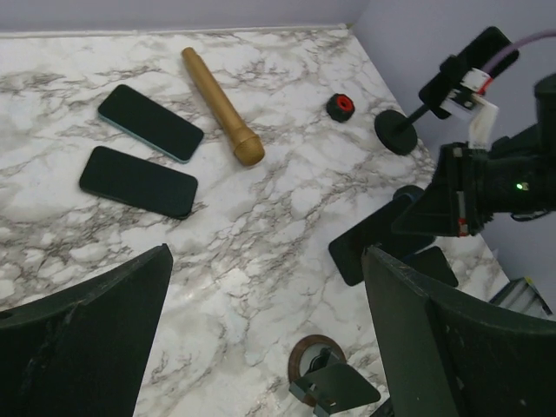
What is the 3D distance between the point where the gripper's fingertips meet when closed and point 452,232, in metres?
0.288

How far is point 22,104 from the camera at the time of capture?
449mm

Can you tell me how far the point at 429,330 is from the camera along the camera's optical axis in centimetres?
8.4

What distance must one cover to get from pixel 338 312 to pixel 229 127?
1.108ft

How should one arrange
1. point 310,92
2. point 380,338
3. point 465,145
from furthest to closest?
point 310,92 > point 465,145 > point 380,338

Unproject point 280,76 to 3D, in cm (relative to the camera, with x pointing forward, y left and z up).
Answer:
(67.9, 0.0, 27.2)

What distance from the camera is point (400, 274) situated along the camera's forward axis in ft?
0.356

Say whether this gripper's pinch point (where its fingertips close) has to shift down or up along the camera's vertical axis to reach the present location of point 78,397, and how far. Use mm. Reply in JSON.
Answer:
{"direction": "down", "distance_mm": 27}

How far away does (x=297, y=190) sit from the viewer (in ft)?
1.924

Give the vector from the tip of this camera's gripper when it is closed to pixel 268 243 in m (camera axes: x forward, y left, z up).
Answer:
(0.374, 0.013, -0.029)

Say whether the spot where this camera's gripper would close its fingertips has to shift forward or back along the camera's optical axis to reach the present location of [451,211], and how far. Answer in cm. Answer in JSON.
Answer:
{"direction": "forward", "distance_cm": 21.3}

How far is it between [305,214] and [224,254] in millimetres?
160

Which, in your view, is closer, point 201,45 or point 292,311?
point 292,311

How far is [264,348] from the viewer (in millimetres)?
460

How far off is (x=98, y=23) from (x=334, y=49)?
1.630ft

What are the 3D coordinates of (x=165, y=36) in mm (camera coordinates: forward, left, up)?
(599, 204, 313)

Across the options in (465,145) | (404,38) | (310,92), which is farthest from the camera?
(404,38)

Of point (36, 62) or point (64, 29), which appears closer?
point (36, 62)

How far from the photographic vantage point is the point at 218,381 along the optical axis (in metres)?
0.421

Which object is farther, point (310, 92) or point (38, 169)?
point (310, 92)

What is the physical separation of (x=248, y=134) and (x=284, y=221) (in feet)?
0.489

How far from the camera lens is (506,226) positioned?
754mm

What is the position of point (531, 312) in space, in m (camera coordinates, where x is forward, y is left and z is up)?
(0.723, -0.539, -0.214)

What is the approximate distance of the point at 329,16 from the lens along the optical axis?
31.80 inches

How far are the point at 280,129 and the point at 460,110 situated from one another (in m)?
0.331

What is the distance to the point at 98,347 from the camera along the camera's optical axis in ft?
0.300

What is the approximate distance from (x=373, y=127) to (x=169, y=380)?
61.2 cm
